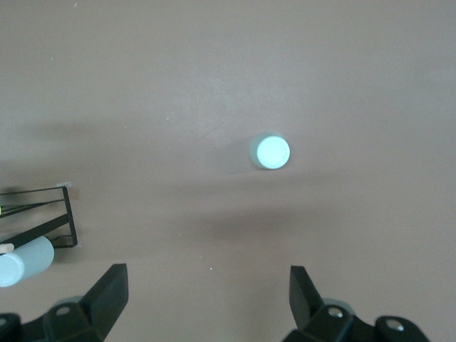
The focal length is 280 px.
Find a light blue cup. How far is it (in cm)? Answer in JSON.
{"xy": [21, 263], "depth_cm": 43.7}
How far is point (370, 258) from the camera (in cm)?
57.6
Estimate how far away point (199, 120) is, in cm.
54.8
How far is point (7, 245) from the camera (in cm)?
41.8
